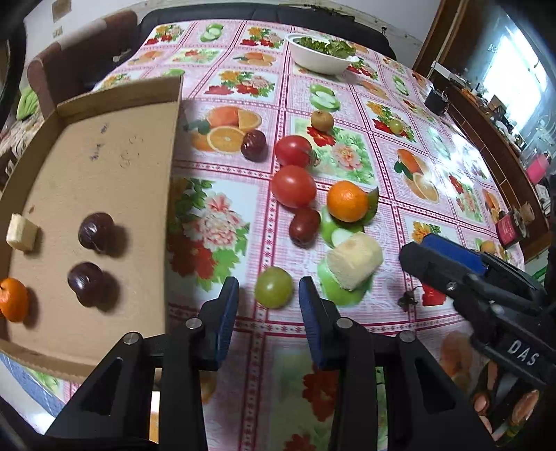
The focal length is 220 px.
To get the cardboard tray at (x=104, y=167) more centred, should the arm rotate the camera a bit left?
Yes

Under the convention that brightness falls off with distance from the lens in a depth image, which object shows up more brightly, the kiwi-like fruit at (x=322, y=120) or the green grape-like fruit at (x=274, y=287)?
The green grape-like fruit

